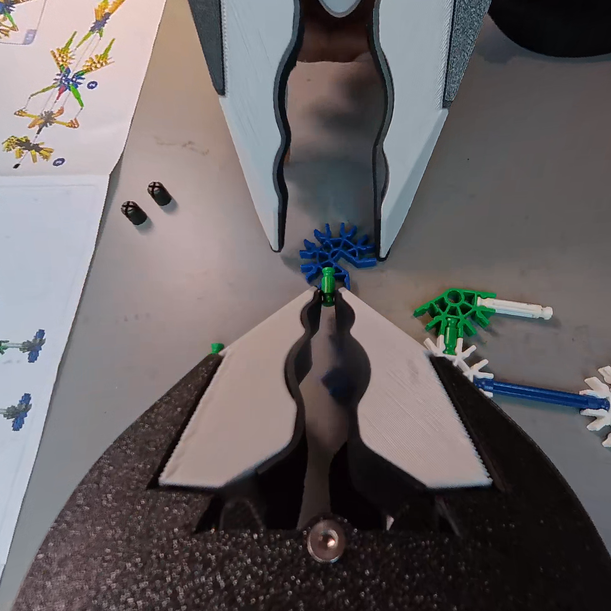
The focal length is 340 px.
how much deeper in the frame is the grey table seen at [582, 187] than the surface at [486, 520]
=> Roughly 11.7 centimeters.
Range to the surface at [574, 265]?
=> Roughly 15.5 centimeters.
ok so the surface at [532, 372] and the surface at [189, 431], which one is further away from the camera in this shot
=> The surface at [532, 372].
I'd like to know which is nearer the camera: the surface at [280, 39] or the surface at [346, 165].
=> The surface at [280, 39].
How far apart, point to point, are the grey table seen at [582, 187] and the surface at [574, 265]?
=> Roughly 4.8 centimeters.
The surface at [290, 290] closer than 7.7 centimeters to the lens? Write 1 for yes and 0 for no.
=> 0
